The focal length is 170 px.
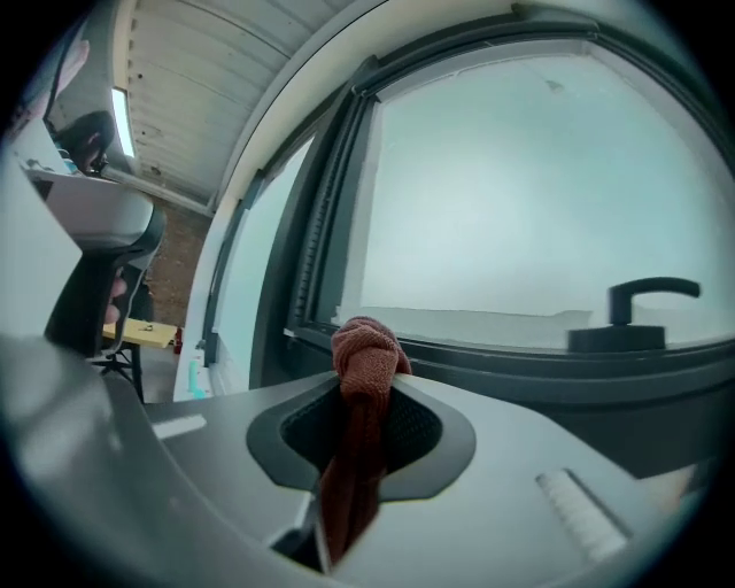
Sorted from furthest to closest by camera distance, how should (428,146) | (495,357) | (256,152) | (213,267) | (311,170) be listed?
(213,267) → (256,152) → (311,170) → (428,146) → (495,357)

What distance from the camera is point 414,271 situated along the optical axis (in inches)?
9.77

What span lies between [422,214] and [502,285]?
162mm

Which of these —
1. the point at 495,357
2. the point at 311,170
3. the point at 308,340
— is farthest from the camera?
the point at 311,170

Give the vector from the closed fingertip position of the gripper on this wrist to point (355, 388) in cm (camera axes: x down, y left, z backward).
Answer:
(-0.4, -0.1, 2.8)

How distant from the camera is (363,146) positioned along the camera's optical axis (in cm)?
38.7

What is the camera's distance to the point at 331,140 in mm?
354

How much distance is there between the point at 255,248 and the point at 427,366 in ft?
3.56

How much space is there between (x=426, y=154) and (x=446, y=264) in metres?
0.24

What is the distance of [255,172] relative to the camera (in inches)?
62.49

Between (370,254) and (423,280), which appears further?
(370,254)

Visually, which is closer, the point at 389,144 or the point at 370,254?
the point at 370,254

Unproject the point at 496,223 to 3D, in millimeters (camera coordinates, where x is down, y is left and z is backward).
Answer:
(-85, -167, -186)

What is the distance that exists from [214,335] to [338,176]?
6.363ft

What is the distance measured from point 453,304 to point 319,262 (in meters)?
0.22

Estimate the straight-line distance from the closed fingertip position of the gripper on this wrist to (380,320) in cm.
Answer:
16.1

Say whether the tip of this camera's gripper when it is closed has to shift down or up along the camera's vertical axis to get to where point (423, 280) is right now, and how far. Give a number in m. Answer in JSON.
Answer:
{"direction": "up", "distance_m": 0.065}

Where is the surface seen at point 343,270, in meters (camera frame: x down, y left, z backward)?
(-0.037, 0.046, -0.333)

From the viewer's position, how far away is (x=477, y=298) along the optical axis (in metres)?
0.19

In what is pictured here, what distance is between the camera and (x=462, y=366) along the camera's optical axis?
12.5 cm

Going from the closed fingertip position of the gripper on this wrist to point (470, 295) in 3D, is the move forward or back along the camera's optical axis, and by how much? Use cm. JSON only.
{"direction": "forward", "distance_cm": 8.5}

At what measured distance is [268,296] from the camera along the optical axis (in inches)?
11.18

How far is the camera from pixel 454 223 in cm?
22.3

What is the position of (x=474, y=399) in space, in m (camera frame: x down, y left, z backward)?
(0.052, -0.051, -0.067)

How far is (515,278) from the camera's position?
0.16m

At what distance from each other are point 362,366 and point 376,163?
0.44 meters

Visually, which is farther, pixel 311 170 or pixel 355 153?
pixel 355 153
